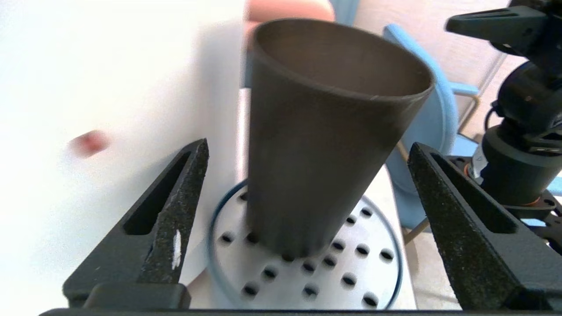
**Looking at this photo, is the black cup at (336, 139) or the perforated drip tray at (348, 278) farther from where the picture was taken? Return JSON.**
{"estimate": "perforated drip tray"}

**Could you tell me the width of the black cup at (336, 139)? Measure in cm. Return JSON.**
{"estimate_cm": 7.0}

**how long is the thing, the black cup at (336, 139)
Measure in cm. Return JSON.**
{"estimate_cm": 11.9}

